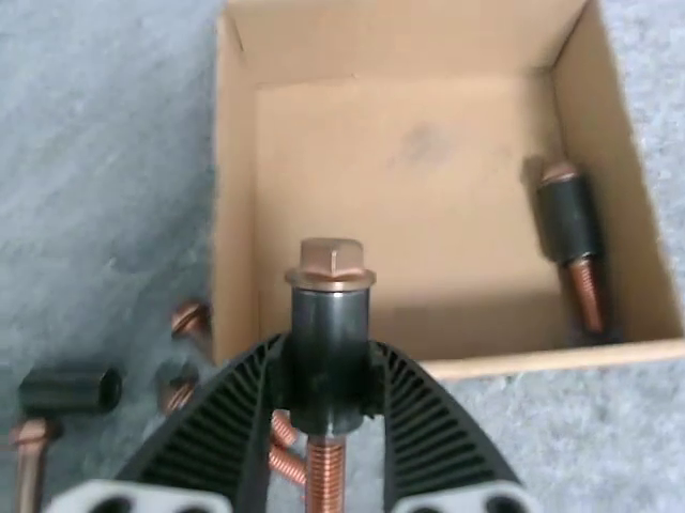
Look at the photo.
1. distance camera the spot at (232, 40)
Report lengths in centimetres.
20.4 centimetres
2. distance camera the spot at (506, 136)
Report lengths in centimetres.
23.1 centimetres
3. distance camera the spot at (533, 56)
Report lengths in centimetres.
23.0 centimetres
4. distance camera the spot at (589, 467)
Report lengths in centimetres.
19.0 centimetres
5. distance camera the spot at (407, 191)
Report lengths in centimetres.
22.6 centimetres
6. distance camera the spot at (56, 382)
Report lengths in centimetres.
19.7 centimetres
